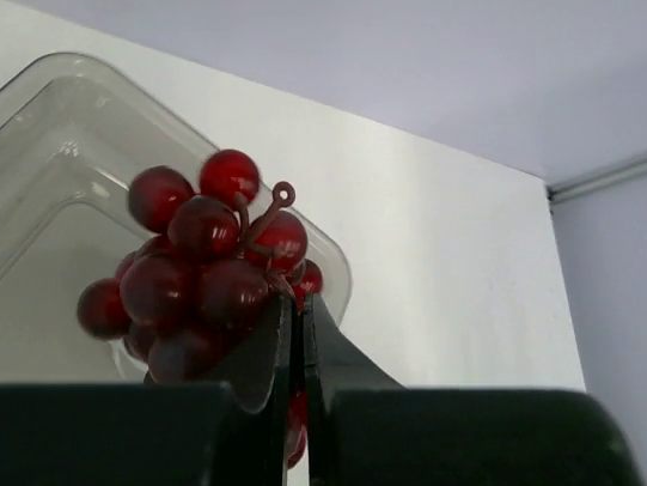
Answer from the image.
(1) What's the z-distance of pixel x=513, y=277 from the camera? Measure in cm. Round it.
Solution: That's 75 cm.
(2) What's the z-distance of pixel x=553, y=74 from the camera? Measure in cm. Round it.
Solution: That's 57 cm.
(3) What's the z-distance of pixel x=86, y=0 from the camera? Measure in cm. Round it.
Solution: That's 41 cm.
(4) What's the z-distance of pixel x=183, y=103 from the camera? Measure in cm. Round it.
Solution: That's 48 cm.
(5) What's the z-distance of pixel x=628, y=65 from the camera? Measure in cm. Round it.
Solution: That's 56 cm.
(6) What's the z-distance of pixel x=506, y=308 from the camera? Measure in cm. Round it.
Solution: That's 71 cm.
